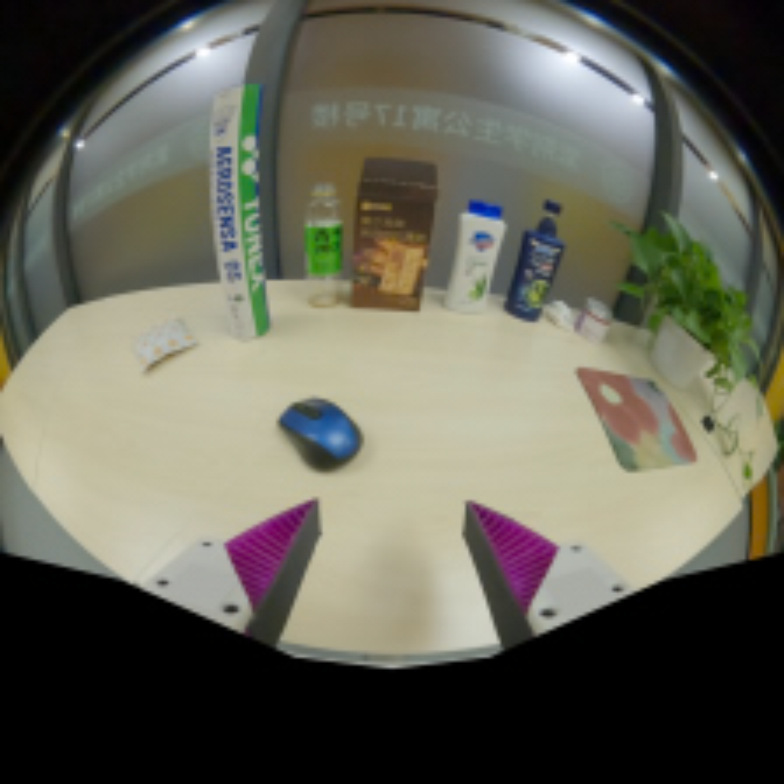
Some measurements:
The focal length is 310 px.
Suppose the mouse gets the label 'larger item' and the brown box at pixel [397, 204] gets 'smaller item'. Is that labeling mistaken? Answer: Yes
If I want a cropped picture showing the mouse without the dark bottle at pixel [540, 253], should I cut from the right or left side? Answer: Right
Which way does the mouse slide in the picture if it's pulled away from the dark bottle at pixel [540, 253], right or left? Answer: Left
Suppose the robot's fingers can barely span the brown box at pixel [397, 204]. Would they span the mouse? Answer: Yes
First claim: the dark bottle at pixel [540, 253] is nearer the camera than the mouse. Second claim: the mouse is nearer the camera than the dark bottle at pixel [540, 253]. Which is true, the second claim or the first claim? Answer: The second claim
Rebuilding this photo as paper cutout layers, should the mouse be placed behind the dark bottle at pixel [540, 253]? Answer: No
